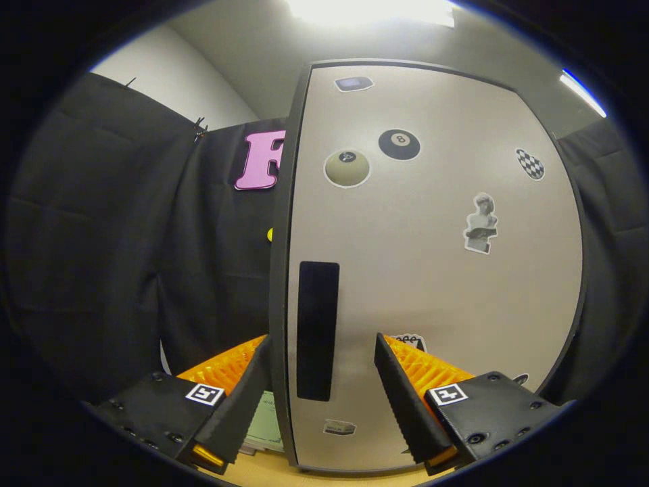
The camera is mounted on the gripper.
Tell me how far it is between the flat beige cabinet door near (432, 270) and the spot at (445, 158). 5.0 in
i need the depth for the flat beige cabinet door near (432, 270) 6.5 in
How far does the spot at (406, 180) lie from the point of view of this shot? 7.1 in
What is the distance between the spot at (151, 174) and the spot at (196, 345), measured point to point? 34.3 in
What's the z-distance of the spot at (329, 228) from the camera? 7.4 in
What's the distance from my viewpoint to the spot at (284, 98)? 70.5 in
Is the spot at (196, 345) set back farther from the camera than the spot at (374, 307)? yes
